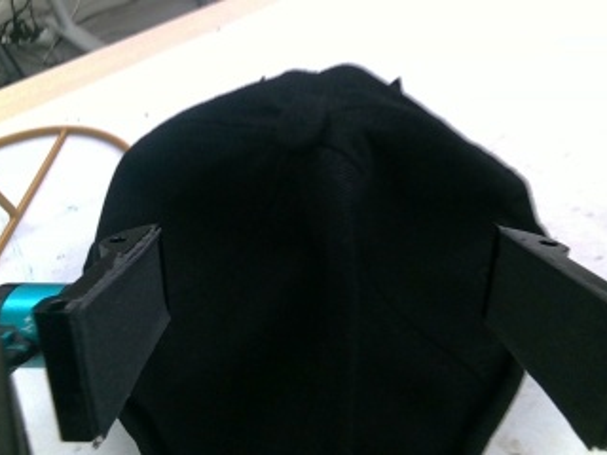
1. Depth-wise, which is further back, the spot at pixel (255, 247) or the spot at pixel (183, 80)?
the spot at pixel (183, 80)
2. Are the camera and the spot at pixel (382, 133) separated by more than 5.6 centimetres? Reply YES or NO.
YES
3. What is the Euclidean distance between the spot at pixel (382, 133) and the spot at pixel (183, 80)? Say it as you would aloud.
twenty-four centimetres
